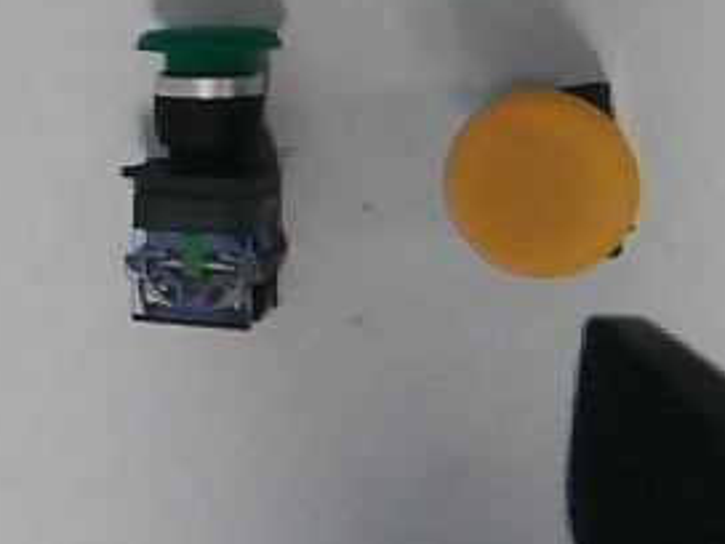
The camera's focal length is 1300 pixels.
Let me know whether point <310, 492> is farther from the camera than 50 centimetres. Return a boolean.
false
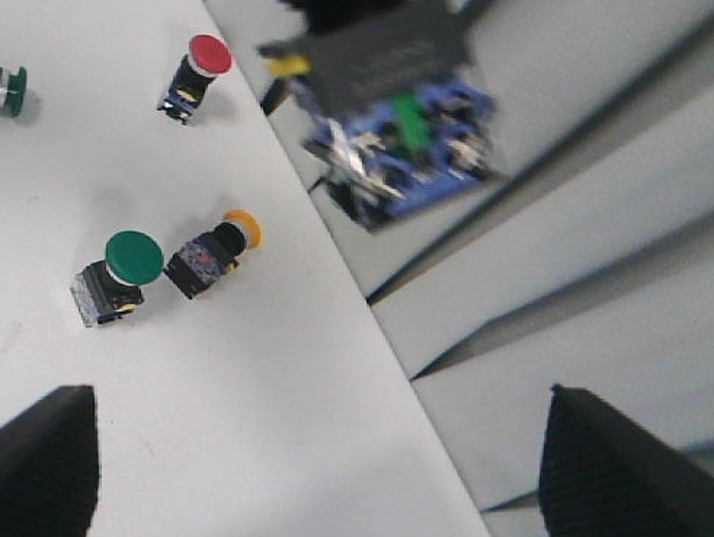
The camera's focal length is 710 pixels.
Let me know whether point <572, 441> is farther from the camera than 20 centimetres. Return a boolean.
false
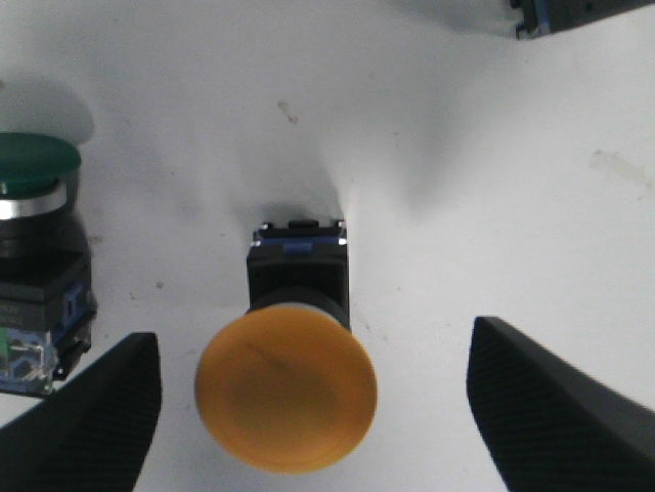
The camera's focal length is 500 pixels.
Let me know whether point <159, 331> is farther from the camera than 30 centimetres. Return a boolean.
false
